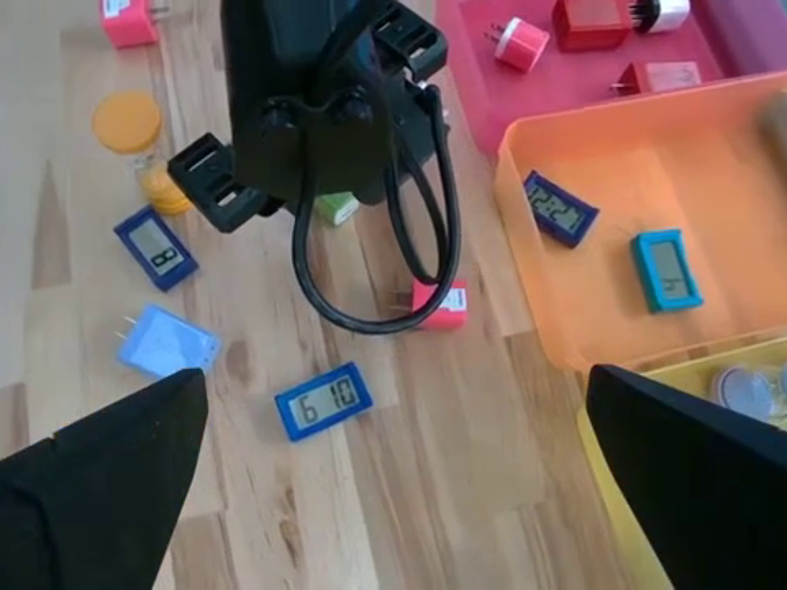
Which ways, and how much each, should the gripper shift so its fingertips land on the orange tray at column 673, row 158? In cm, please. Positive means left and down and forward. (-25.7, -0.7, 36.5)
